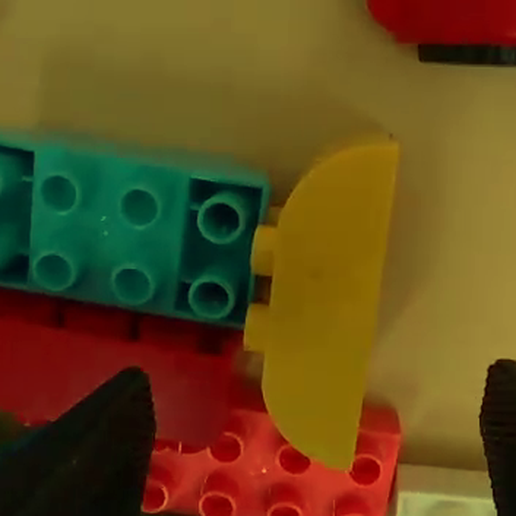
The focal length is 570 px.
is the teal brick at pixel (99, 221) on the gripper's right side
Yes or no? no
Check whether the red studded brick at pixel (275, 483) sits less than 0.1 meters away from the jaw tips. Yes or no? yes
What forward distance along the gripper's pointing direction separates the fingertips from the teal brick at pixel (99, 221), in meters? 0.031 meters
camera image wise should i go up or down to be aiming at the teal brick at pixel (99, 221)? up
